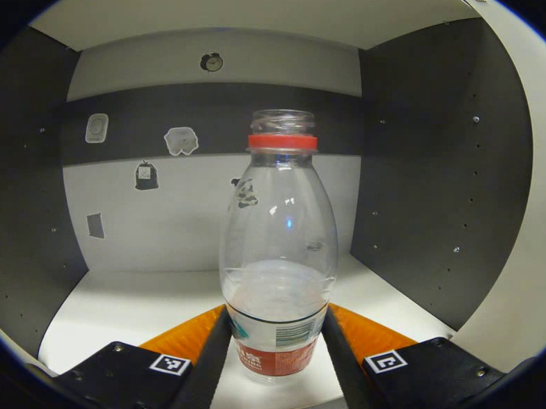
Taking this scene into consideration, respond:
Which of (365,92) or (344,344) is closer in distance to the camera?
(344,344)

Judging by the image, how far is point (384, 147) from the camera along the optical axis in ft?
0.952

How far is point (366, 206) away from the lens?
1.147 ft

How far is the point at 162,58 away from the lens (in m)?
0.233

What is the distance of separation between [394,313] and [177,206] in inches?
13.48

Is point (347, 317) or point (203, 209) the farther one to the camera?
point (203, 209)

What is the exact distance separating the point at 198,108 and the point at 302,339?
12.16 inches

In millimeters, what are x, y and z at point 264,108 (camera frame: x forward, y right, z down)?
(287, -12, -153)

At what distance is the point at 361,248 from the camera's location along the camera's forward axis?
37.1 cm

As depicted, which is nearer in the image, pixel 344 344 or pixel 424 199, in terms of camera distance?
pixel 344 344

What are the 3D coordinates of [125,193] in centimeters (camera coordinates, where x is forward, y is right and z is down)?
(26.9, -21.1, -1.8)

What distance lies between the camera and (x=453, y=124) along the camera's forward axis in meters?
0.168

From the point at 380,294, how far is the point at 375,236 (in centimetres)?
10.9

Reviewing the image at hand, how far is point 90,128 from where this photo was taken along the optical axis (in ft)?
0.744

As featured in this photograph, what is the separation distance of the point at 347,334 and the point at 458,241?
0.183m

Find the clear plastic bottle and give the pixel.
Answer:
(278, 252)

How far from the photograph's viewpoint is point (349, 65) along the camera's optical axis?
299 mm

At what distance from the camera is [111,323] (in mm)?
181

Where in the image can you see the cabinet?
(219, 1)
